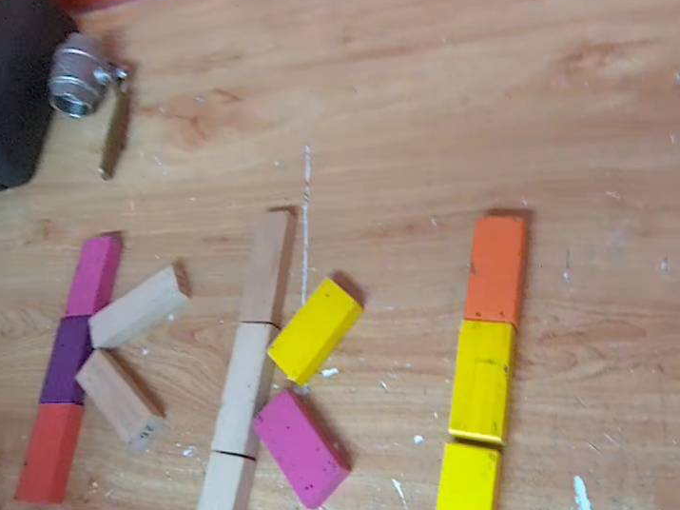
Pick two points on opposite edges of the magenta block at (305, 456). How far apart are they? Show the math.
Actual span ≈ 6.2 cm
Edge pixels: (269, 404), (330, 493)
Span in the image = √((330 − 269)² + (493 − 404)²) = 108 px
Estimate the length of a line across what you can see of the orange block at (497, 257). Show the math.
Actual span ≈ 6.0 cm
Edge pixels: (491, 321), (501, 216)
Span in the image = √((501 − 491)² + (321 − 216)²) = 105 px
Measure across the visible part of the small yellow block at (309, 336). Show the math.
Actual span ≈ 6.0 cm
Edge pixels: (283, 371), (345, 291)
Span in the image = √((345 − 283)² + (371 − 291)²) = 101 px
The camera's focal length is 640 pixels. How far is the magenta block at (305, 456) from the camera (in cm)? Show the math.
Distance = focal length × actual span / span in the image = 640 × 6.2 / 108 = 36.7 cm
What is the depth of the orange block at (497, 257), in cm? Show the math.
Distance = focal length × actual span / span in the image = 640 × 6.0 / 105 = 36.6 cm
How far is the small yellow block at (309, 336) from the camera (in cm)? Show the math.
Distance = focal length × actual span / span in the image = 640 × 6.0 / 101 = 38.0 cm
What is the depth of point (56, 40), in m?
0.62
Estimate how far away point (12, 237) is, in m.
0.57
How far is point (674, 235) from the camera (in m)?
0.36
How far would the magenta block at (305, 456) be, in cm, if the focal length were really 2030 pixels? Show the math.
Distance = focal length × actual span / span in the image = 2030 × 6.2 / 108 = 116.5 cm
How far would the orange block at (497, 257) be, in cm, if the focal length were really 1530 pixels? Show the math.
Distance = focal length × actual span / span in the image = 1530 × 6.0 / 105 = 87.4 cm
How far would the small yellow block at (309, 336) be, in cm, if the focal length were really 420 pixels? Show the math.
Distance = focal length × actual span / span in the image = 420 × 6.0 / 101 = 25.0 cm
